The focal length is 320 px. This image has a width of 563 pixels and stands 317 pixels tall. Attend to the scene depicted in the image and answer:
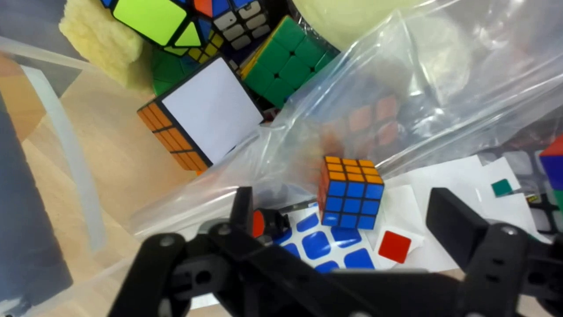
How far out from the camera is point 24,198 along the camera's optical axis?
0.130 meters

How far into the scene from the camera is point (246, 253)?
9.8 centimetres

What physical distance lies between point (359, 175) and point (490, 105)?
86 mm

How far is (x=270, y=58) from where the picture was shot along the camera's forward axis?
0.761 feet

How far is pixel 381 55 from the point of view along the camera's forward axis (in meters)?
0.182

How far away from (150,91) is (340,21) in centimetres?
15.5

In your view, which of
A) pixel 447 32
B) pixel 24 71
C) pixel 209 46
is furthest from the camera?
pixel 209 46

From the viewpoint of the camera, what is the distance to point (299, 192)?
0.203 meters

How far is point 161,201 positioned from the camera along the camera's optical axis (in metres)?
0.185

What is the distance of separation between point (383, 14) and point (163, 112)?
0.460 ft

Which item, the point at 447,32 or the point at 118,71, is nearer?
the point at 447,32

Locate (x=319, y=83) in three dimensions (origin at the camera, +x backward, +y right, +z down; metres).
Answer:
(-0.179, 0.021, -0.043)

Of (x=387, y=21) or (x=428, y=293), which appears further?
(x=387, y=21)

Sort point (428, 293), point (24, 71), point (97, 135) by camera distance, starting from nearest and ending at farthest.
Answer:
point (428, 293) → point (24, 71) → point (97, 135)

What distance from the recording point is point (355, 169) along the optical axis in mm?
182

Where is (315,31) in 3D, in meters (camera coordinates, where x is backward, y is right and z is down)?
(-0.220, 0.023, -0.088)

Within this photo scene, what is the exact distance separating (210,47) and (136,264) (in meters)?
0.200

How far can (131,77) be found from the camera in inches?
9.01

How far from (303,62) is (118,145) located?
0.143m

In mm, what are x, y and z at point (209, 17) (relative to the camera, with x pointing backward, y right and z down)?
(-219, -49, -97)

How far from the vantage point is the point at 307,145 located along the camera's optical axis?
0.188 m

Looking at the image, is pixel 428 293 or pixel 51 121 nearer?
pixel 428 293

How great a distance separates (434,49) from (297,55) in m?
0.093
